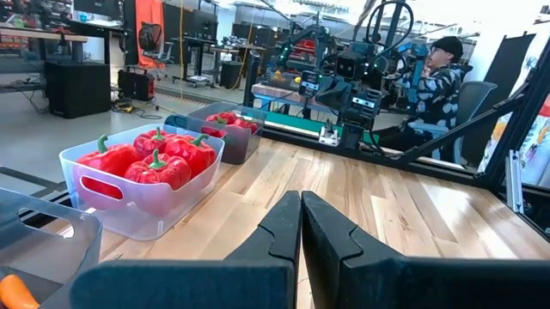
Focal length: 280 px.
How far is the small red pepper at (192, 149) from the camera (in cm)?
43.3
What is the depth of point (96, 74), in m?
3.250
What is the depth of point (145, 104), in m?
4.026
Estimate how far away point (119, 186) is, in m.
0.297
